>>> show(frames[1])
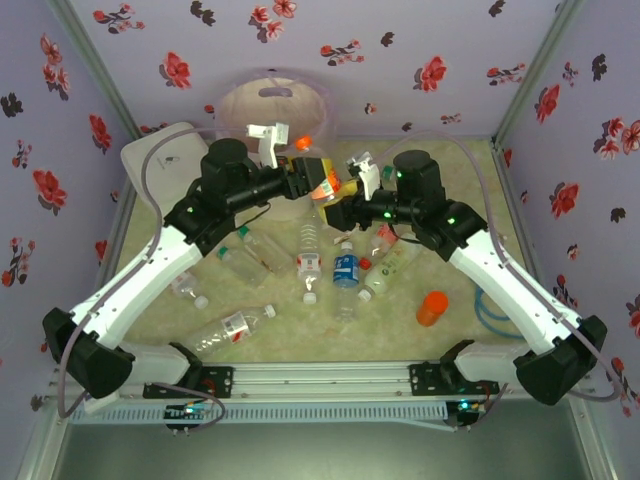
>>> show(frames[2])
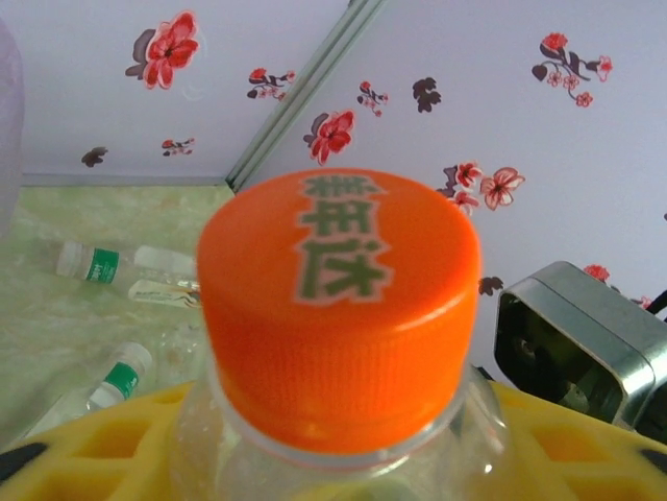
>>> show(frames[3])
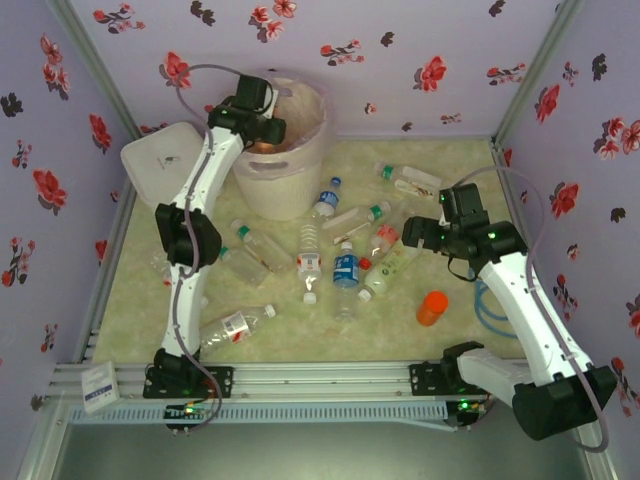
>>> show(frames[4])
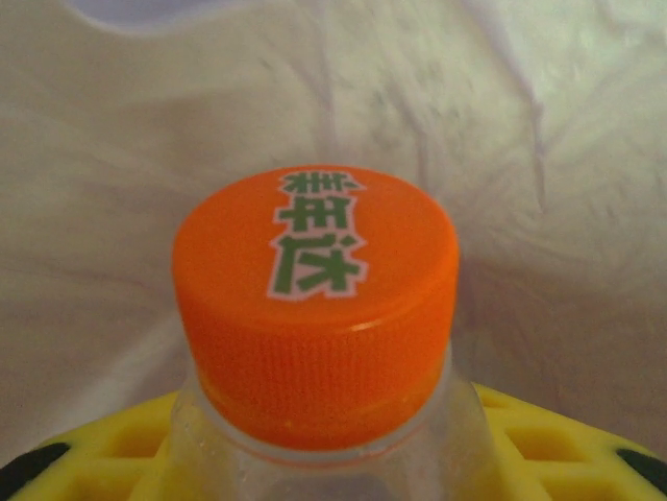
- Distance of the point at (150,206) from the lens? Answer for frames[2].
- Close to 660 mm.
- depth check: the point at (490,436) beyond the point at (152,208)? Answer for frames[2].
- no
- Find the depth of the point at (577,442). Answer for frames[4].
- About 62 mm.
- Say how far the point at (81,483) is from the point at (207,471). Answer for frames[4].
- I'd say 17 mm.
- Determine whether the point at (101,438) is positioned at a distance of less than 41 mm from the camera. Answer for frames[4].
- no
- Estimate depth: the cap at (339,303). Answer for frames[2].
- I'd say 54 mm.
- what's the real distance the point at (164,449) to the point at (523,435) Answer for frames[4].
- The distance is about 56 mm.
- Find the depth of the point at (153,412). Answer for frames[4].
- About 68 mm.
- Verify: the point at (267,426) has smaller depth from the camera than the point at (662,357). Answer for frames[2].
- yes
